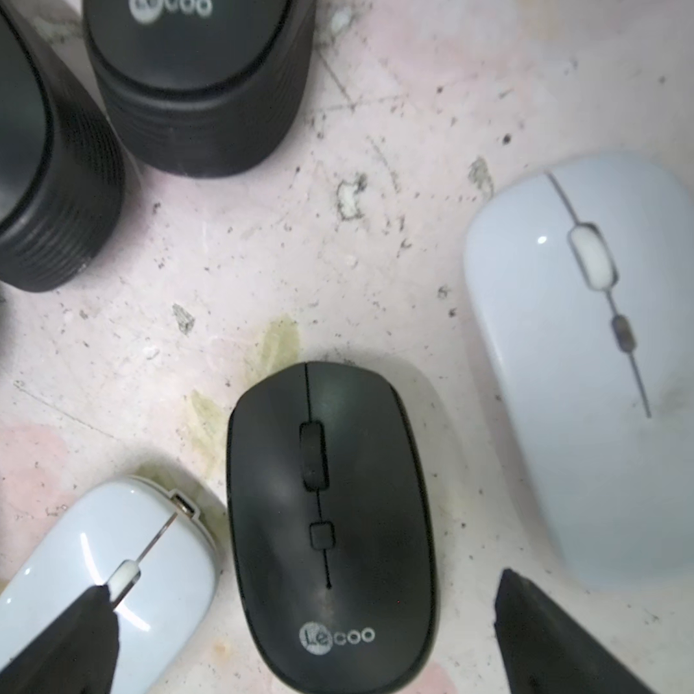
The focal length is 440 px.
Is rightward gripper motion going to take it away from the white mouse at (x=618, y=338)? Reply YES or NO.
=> NO.
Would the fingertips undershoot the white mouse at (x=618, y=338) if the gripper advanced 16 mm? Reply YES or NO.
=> YES.
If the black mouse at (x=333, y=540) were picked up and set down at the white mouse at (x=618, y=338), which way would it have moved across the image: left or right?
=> right
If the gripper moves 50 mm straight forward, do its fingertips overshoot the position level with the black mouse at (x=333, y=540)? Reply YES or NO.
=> YES.
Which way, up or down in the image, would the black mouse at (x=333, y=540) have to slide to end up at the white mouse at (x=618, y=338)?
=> up
